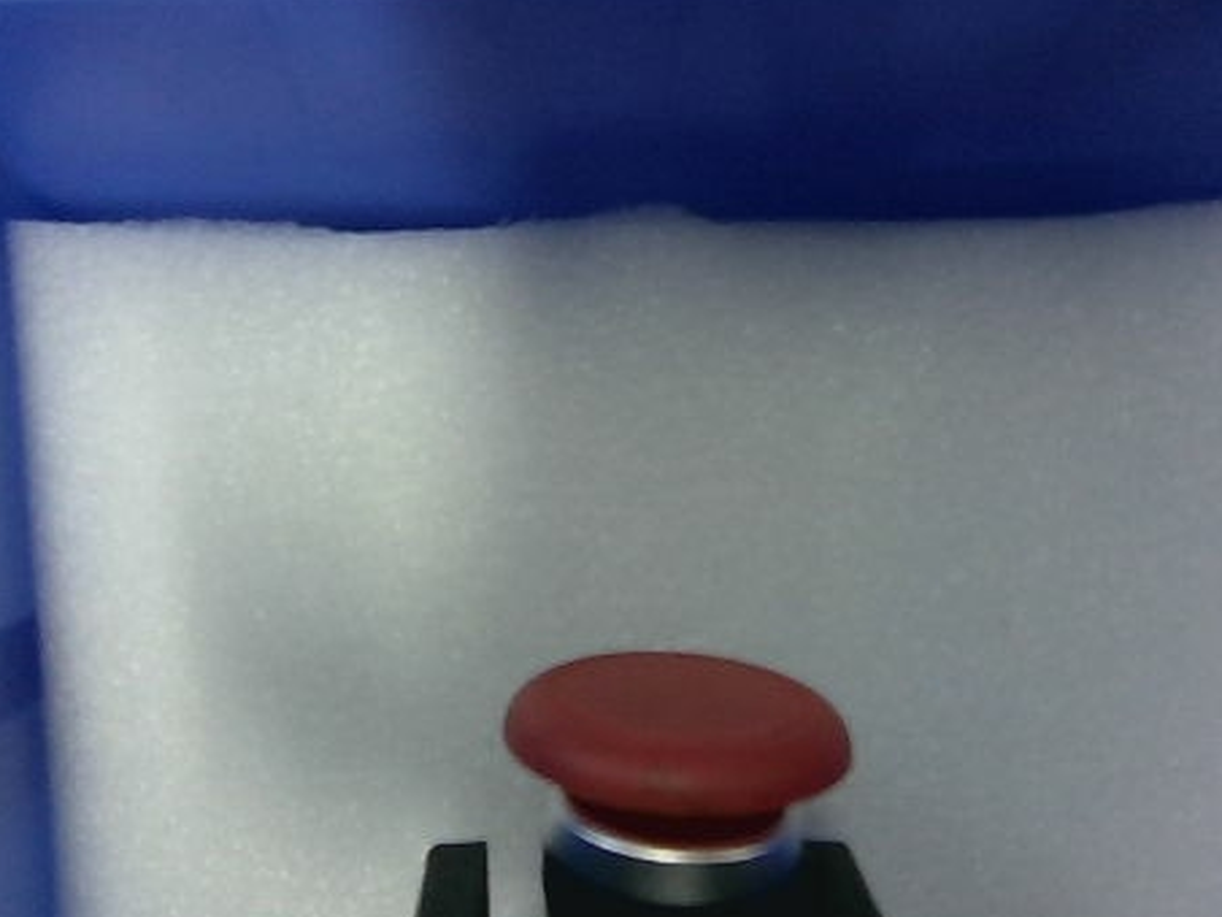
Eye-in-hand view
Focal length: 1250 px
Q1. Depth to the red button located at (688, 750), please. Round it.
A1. Somewhere near 13 centimetres.

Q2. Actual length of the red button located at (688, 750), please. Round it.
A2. About 4 centimetres, I think.

